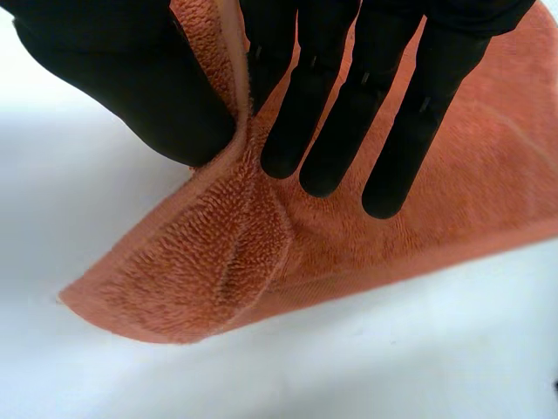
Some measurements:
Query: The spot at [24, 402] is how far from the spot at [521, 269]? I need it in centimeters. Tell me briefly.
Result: roughly 33.3 centimeters
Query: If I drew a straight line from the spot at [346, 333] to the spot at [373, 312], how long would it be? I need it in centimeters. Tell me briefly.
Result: About 2.3 centimeters.
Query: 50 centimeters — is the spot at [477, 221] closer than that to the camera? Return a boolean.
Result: True
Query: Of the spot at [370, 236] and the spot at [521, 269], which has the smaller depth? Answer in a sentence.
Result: The spot at [370, 236] is nearer the lens.
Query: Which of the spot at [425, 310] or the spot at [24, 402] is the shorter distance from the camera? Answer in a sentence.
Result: That's the spot at [24, 402].
